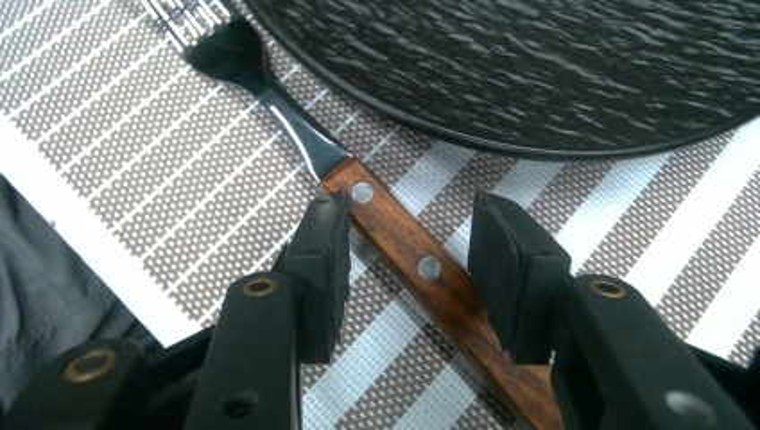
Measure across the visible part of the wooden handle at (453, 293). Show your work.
Real size ≈ 1.3 cm
Endpoints: (429, 314), (470, 279)
Size in pixels = √((470 − 429)² + (314 − 279)²) = 54 px
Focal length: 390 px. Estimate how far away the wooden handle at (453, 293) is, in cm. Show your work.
Depth = focal length × real size / size in pixels = 390 × 1.3 / 54 = 9.4 cm
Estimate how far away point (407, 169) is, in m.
0.12
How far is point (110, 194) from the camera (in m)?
0.12
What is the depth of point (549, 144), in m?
0.10
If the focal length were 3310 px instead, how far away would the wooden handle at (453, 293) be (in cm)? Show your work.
Depth = focal length × real size / size in pixels = 3310 × 1.3 / 54 = 79.7 cm
